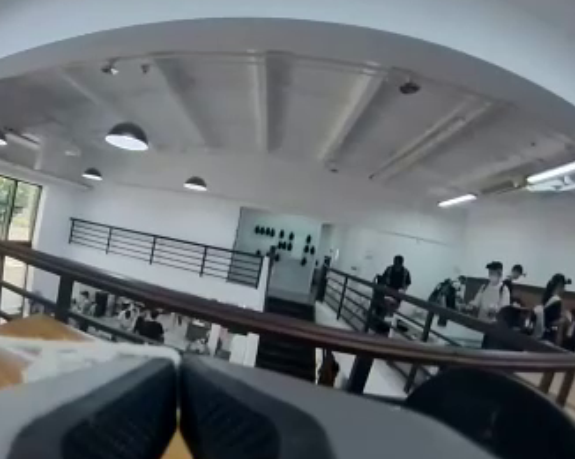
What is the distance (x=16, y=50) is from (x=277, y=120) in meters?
4.546

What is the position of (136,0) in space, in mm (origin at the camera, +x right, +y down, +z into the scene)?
(-624, -1138, 903)

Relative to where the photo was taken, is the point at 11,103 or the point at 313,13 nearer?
the point at 313,13

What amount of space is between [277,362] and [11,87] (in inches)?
293.32

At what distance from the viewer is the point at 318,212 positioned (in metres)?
6.673

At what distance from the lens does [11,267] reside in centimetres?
447.7

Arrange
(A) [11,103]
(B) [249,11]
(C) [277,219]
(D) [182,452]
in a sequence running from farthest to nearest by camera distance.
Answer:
(C) [277,219] > (A) [11,103] > (B) [249,11] > (D) [182,452]

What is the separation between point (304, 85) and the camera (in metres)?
3.921

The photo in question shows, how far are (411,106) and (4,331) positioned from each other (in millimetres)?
4951

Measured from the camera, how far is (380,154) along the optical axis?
5.790m

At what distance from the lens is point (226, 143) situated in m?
6.098

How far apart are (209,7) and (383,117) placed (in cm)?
403.1

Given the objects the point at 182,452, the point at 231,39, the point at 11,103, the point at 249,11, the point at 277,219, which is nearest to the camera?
the point at 182,452

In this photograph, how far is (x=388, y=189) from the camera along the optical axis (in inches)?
271.88

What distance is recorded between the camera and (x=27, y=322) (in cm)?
63.5

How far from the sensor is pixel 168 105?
13.658ft

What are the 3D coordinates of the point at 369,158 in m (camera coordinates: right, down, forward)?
(1.848, -1.537, 6.046)

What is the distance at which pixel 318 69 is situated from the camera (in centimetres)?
350.6

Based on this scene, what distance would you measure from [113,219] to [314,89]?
224.79 inches

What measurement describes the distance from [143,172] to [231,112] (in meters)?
3.136

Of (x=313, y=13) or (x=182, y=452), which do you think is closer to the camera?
(x=182, y=452)

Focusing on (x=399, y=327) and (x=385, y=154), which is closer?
(x=399, y=327)

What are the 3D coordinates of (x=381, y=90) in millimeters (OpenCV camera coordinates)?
(1433, -1911, 3711)
